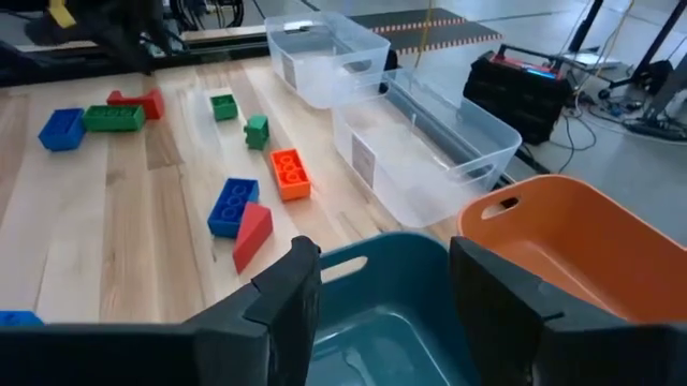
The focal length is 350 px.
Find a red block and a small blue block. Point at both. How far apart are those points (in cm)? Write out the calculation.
Red block: at (256, 220), depth ≈ 32.1 cm
Small blue block: at (60, 135), depth ≈ 41.0 cm
Difference across the image ≈ 27.3 cm
Depth difference = 41.0 − 32.1 = 8.9 cm
Total distance = √(difference across the image² + depth difference²) = √(27.3² + 8.9²) = 28.7 cm
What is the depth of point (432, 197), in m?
0.34
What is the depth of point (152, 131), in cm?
46.6
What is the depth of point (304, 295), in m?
0.09
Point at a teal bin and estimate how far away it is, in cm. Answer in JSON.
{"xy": [390, 337], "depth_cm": 27.3}
